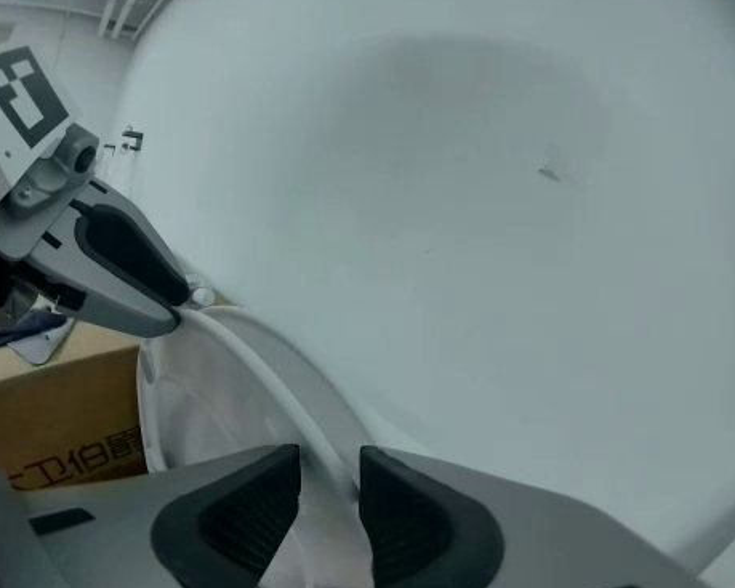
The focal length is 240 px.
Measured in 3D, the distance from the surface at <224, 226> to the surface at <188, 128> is 49.0 centimeters.
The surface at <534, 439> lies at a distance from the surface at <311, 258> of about 42.3 centimeters.
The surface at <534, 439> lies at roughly 25.6 centimeters from the camera.
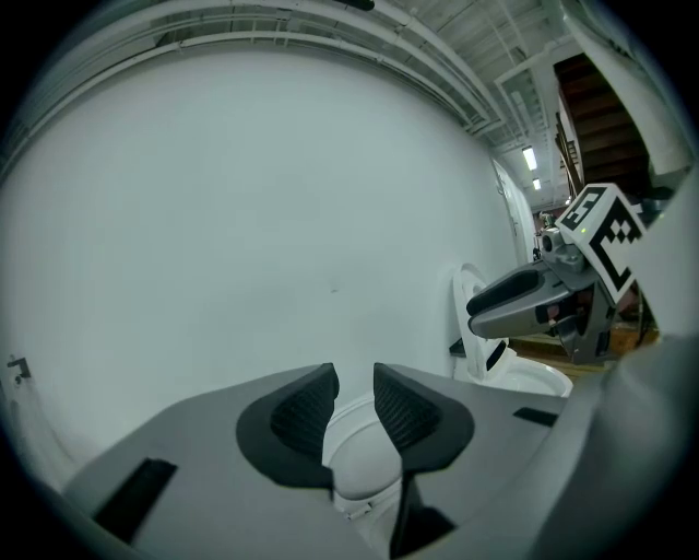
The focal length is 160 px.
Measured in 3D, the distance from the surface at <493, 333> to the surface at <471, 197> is 151.0 centimeters.
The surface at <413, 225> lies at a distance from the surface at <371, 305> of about 43.6 centimeters.
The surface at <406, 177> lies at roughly 74.8 centimeters from the camera.
